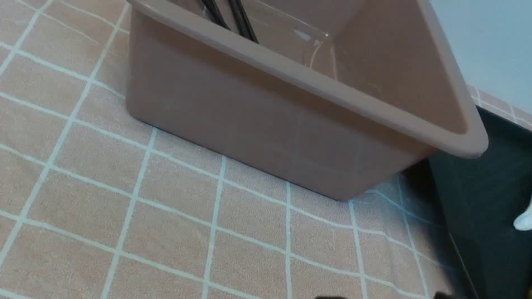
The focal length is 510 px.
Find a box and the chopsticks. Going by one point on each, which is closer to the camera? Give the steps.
Box: pixel (259, 128), depth ≈ 29.1 cm
Chopsticks: pixel (240, 20), depth ≈ 44.1 cm
Compare the depths: 29.1 < 44.1
Answer: box
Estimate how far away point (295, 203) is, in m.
0.320
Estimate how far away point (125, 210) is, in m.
0.262
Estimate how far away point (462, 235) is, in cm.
32.1
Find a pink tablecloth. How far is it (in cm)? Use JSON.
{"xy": [58, 224], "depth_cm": 24.1}
